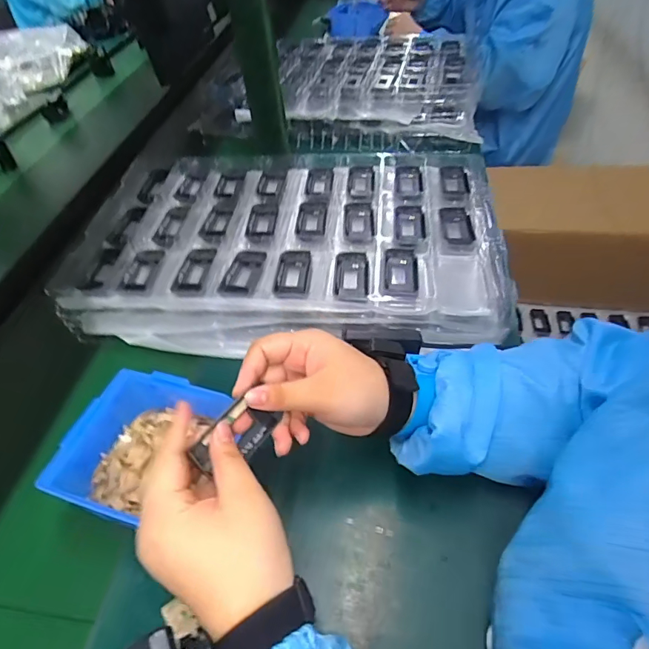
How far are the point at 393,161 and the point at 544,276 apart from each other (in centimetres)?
53.0

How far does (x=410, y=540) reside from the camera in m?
0.369

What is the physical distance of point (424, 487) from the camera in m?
0.394

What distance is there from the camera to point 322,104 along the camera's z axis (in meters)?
0.785

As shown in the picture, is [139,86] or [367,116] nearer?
[367,116]

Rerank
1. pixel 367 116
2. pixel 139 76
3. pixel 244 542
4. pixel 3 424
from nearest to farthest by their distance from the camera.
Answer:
pixel 244 542 < pixel 3 424 < pixel 367 116 < pixel 139 76

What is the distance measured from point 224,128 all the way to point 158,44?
0.944 feet

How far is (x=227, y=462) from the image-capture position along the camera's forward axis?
0.956 ft

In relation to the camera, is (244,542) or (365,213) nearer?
(244,542)

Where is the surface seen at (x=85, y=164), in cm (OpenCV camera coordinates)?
(-59.7, -40.1, 111.0)

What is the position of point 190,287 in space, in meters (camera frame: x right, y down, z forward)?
(-0.151, -0.041, 0.499)

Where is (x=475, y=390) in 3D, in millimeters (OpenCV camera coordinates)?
(118, 51, 348)

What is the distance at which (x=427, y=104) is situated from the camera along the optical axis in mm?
746

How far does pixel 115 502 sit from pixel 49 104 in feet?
3.223

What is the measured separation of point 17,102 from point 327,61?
79.8 cm

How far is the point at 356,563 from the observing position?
1.178ft

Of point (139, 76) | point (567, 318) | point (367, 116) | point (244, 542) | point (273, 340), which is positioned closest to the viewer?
point (244, 542)

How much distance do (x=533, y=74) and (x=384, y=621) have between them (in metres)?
0.996

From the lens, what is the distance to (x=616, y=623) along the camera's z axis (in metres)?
0.221

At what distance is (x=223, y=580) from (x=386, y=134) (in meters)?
0.713

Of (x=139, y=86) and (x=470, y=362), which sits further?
(x=139, y=86)

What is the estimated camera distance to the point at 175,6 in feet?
3.850

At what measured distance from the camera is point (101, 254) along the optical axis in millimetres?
551
